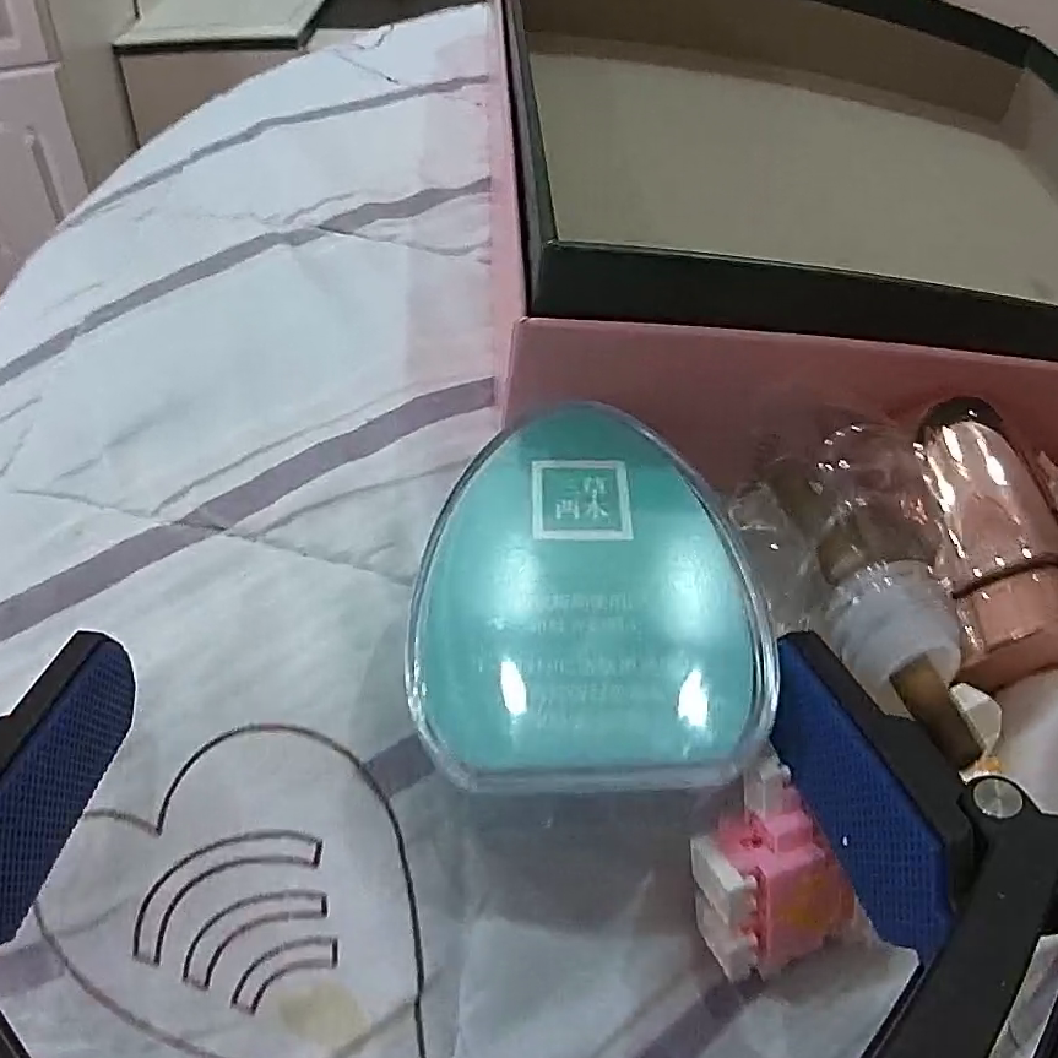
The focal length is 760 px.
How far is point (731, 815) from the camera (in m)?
0.097
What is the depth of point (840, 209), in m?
0.224
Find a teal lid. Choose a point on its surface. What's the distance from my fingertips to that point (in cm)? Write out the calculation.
Where the fingertips would meet: pixel (438, 617), depth ≈ 13.1 cm
Teal lid: pixel (590, 633), depth ≈ 10.0 cm
Ahead = object depth - fingertip depth = 10.0 - 13.1 = -3.1 cm
Right of the fingertips ≈ 2.1 cm
Down from the fingertips ≈ -0.6 cm
Total distance = √(ahead² + right² + down²) = √((-3.1)² + 2.1² + (-0.6)²) = 3.8 cm
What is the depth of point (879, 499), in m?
0.110
